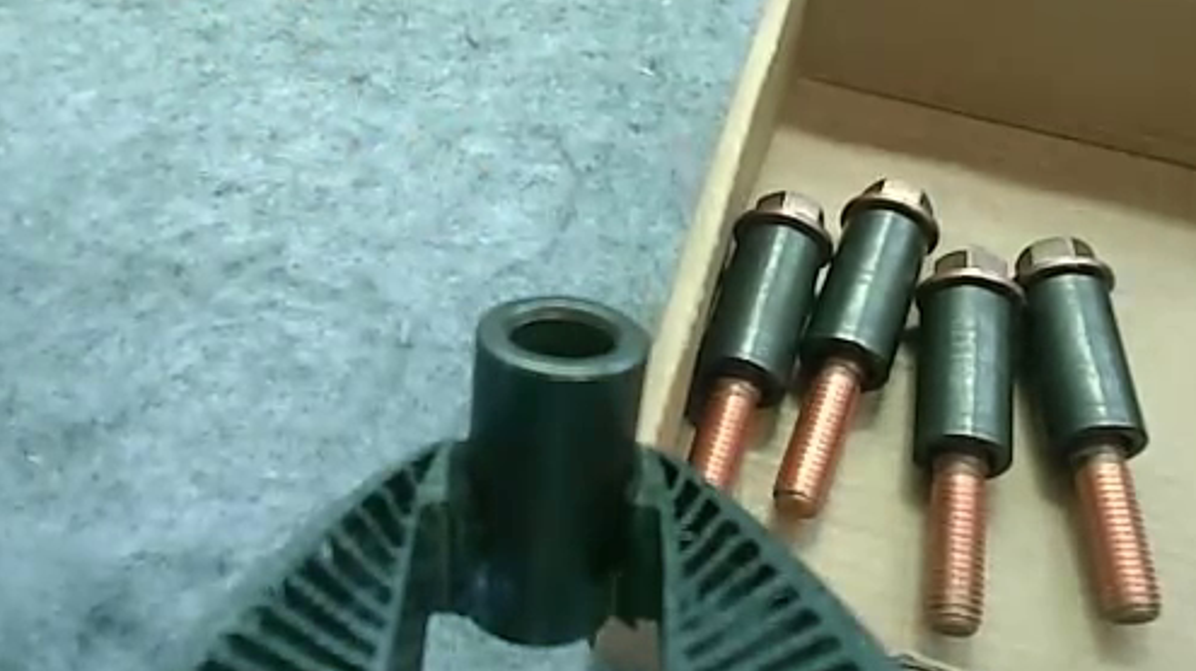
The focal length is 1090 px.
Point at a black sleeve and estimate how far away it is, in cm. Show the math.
Location: (556, 450)
Edges: (530, 645), (566, 297)
Size in the image = sqrt((566 - 530)**2 + (645 - 297)**2) = 350 px
Real size ~ 3.9 cm
Distance = focal length * real size / size in the image = 1090 * 3.9 / 350 = 12.1 cm
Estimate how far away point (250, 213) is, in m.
0.24
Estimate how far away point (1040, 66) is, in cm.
24.8
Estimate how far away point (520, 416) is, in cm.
11.2
